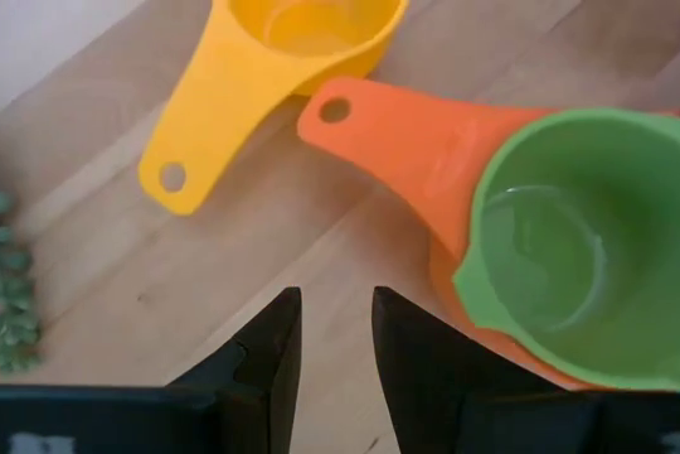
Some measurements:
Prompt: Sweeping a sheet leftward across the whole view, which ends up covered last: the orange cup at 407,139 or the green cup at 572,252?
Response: the orange cup

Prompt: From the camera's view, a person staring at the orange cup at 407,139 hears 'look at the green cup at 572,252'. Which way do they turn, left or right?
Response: right

